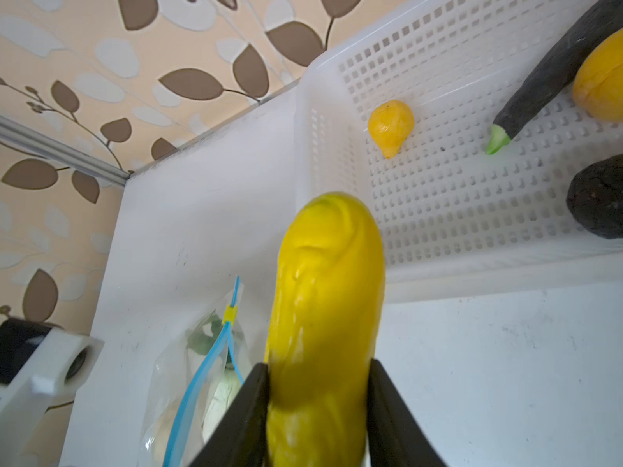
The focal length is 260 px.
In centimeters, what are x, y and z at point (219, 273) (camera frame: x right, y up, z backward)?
(-15.4, -6.3, -44.6)

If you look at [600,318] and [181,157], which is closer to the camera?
[600,318]

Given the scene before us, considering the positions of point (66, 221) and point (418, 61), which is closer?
point (418, 61)

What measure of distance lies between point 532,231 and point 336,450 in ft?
0.852

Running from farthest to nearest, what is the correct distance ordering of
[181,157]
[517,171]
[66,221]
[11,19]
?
[66,221]
[181,157]
[11,19]
[517,171]

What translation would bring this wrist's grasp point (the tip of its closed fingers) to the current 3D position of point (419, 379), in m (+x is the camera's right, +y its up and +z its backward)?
(0.105, -0.085, -0.161)

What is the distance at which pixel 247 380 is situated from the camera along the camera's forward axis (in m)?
0.082

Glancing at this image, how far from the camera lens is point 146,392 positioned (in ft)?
1.516

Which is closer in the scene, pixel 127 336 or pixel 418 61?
pixel 418 61

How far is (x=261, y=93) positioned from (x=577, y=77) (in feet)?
1.580

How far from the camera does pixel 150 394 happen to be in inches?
16.66

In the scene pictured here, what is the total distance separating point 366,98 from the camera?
325 millimetres

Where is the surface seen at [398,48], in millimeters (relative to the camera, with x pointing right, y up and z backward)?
(95, 189, -277)

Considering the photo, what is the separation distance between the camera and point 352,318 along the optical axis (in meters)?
0.078

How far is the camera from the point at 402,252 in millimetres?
295

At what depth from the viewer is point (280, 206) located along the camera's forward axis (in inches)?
16.26

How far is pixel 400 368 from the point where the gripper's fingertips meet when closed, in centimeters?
21.0

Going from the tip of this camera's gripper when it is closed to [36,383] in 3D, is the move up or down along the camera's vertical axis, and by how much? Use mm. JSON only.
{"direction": "down", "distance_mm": 29}

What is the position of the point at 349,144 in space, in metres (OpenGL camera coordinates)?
(0.051, 0.110, -0.341)

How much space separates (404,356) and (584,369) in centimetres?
13.5

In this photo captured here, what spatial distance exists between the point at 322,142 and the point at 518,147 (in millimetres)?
200

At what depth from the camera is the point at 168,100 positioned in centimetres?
54.6

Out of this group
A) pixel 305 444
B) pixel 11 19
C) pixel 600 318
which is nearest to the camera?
pixel 305 444

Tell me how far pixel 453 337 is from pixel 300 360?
0.756 ft

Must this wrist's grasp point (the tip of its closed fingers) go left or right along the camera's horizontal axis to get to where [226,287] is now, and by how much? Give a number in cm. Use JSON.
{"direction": "left", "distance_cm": 13.8}

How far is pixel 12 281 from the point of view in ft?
1.908

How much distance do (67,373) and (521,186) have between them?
15.03 inches
